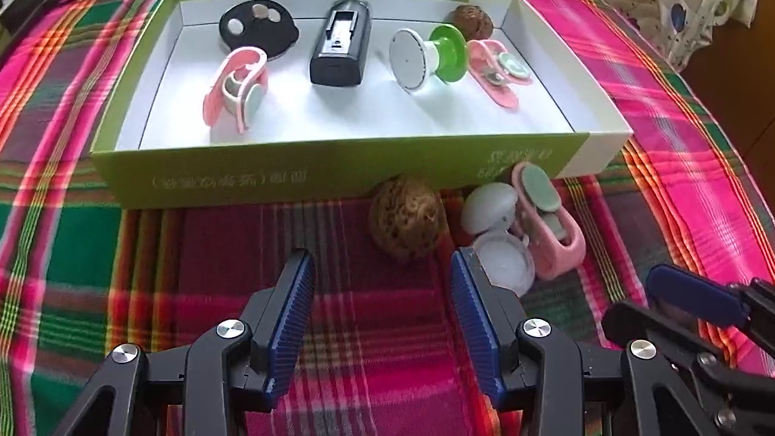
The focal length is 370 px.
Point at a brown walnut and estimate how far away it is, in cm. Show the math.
Location: (408, 218)
Opposite edges: (373, 194), (438, 241)
Size in the image = sqrt((438 - 373)^2 + (241 - 194)^2) = 80 px
Actual size ≈ 2.8 cm
Distance = focal length * actual size / size in the image = 370 * 2.8 / 80 = 12.9 cm
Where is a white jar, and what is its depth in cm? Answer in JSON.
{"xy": [502, 262], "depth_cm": 12.5}
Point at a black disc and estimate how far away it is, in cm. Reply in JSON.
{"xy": [260, 26], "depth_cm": 19.1}
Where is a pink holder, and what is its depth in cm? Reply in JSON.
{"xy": [496, 68], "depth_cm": 19.8}
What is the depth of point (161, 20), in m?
0.168
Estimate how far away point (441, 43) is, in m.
0.190
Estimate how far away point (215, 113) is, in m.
0.158
